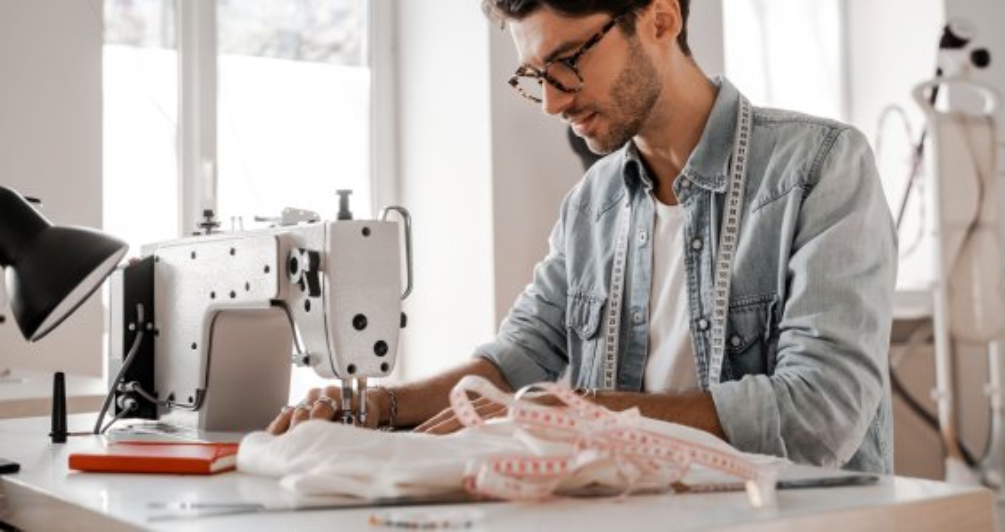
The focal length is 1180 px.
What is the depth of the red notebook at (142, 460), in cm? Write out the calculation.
Endpoints: (67, 456), (235, 458)
Physical span ~ 18.2 cm
Apparent span = sqrt((235 - 67)**2 + (458 - 456)**2) = 168 px
Distance = focal length * physical span / apparent span = 1180 * 18.2 / 168 = 127.8 cm
